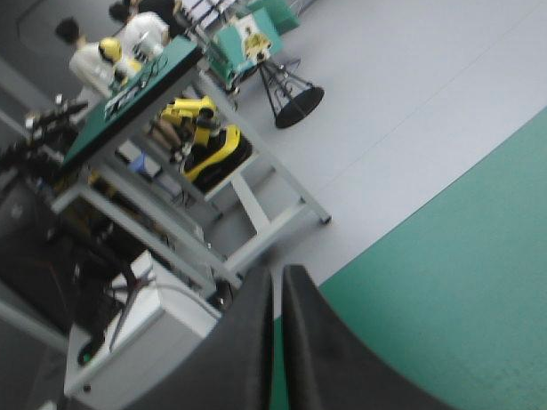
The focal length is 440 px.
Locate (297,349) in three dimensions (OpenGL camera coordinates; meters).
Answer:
(0.004, -0.027, -0.083)

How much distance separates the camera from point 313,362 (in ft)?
0.244

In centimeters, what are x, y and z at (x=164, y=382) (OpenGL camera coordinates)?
(-1.6, -2.6, -6.8)

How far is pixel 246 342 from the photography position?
0.264ft

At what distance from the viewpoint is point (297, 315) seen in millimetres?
91

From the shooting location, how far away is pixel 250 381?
68 mm

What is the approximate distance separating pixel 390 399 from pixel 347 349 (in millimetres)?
16

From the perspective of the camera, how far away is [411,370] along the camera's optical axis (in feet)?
1.558

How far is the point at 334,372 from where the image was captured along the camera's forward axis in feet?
0.234

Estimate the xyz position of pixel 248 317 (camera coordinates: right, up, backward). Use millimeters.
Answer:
(-5, -23, -89)

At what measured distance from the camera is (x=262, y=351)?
8.2cm

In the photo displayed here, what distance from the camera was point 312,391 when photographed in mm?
66

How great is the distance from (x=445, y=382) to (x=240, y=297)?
1.368ft

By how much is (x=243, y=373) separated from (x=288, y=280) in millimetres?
38

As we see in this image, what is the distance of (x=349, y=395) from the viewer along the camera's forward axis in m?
0.064

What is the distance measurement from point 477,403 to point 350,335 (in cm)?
40.5
